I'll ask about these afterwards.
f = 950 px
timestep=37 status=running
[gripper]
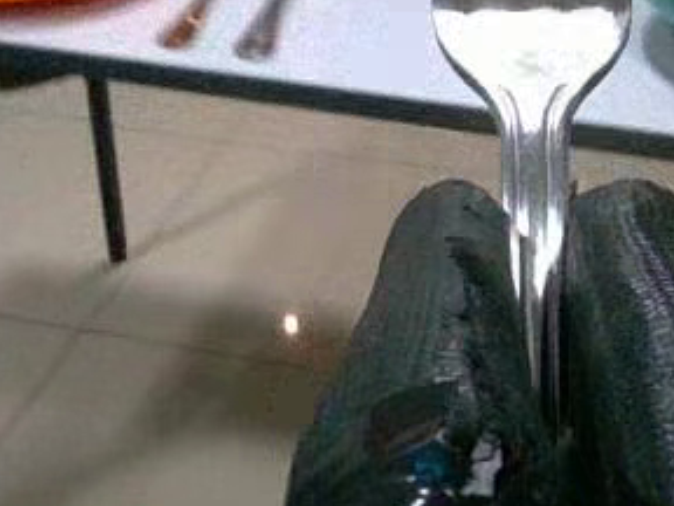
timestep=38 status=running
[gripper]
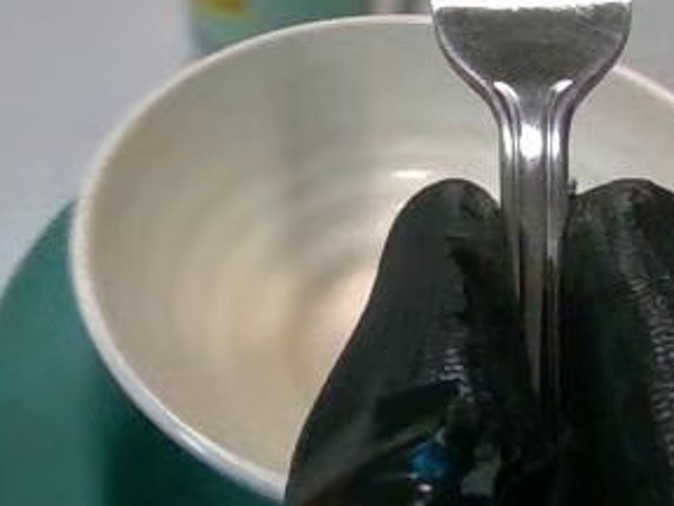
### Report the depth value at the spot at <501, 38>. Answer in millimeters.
112 mm

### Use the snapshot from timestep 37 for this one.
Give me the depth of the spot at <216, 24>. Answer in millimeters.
515 mm

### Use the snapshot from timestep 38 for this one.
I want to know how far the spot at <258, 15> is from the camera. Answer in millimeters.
350 mm

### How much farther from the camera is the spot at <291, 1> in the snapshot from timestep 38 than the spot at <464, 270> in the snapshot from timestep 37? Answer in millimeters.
272 mm

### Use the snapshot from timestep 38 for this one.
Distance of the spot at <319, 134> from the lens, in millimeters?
267 mm

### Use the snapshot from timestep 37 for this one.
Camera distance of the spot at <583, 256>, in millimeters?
81 mm

